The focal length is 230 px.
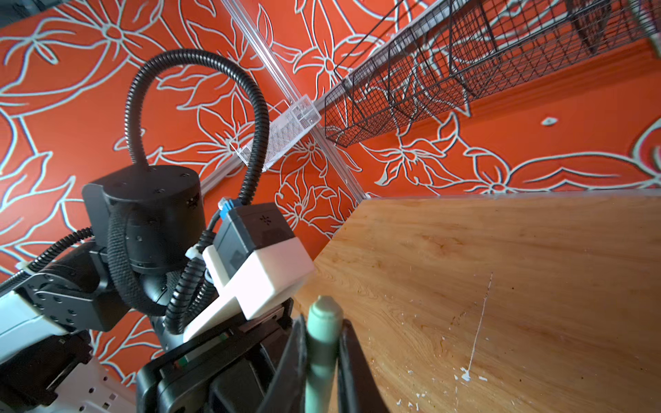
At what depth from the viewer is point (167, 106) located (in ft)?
2.203

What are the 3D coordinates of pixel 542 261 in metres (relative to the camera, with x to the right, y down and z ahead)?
(0.359, 0.094, 0.379)

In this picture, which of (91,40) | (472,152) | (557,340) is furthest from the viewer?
(91,40)

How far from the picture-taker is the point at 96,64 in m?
0.596

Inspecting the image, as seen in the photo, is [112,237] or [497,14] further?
[497,14]

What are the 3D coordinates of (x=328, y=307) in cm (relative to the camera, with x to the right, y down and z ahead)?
(0.2, 3.6, 8.3)

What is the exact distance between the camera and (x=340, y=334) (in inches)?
3.25

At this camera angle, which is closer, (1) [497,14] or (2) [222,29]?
(1) [497,14]

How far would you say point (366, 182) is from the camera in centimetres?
91.9

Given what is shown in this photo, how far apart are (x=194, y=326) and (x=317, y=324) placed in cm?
9.3

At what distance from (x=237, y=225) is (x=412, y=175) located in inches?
27.45

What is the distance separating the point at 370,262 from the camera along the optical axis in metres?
0.644

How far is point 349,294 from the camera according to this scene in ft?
1.969

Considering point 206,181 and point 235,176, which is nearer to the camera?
point 206,181

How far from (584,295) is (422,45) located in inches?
18.28

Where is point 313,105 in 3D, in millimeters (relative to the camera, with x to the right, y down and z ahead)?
(-32, -280, 734)

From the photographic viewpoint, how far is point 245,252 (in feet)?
0.351

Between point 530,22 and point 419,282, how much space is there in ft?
1.476

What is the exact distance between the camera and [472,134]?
1.707ft

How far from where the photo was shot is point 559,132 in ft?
1.357

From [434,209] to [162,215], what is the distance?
0.637m

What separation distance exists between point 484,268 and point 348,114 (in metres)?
0.523

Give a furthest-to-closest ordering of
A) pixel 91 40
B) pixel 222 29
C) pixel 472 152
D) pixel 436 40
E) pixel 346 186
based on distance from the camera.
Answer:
pixel 346 186
pixel 222 29
pixel 91 40
pixel 472 152
pixel 436 40

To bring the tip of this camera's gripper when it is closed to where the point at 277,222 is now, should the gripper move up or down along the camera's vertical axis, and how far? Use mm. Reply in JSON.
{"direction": "up", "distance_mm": 39}

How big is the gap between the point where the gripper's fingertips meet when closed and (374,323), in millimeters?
453

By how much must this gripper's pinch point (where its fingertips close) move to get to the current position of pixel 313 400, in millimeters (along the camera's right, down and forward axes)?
(-3, 21, -7)

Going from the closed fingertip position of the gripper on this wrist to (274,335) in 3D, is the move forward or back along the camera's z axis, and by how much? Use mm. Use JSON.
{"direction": "forward", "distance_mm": 59}
